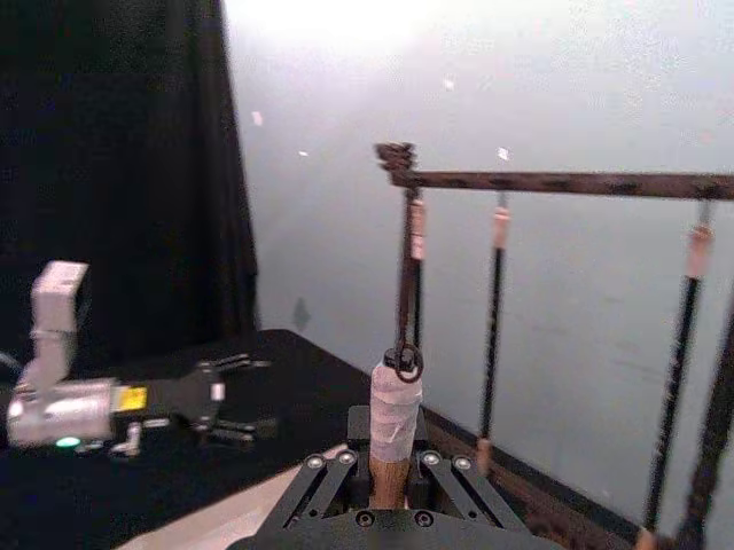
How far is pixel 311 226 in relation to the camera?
0.862m

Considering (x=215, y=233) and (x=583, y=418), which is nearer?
(x=583, y=418)

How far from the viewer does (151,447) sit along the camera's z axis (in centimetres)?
58.8

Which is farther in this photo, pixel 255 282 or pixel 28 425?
pixel 255 282

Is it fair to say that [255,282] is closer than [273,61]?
No

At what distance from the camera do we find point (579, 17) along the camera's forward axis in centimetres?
41.5

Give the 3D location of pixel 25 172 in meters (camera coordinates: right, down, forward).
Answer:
(-0.628, -0.191, 0.830)

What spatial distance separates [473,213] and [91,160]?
773mm

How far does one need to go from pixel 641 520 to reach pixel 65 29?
115.7 cm

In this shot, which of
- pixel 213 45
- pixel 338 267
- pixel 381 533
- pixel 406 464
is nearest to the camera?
pixel 381 533

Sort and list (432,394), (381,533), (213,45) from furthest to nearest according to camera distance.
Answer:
(213,45), (432,394), (381,533)

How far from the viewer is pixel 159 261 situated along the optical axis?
100.6cm

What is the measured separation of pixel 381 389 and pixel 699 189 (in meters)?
0.212

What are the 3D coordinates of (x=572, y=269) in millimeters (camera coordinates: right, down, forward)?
(214, -6, 463)

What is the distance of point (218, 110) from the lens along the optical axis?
101.1 cm

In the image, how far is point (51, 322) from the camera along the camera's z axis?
0.335 meters

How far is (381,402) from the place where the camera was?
0.118m

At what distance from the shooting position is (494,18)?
48.3cm

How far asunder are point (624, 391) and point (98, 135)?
3.243ft

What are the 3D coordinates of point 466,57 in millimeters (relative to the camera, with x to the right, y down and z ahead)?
(118, -253, 521)

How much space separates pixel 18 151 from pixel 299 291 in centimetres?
57.6

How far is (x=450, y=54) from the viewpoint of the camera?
53.7 centimetres

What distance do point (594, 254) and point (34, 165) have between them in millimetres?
949
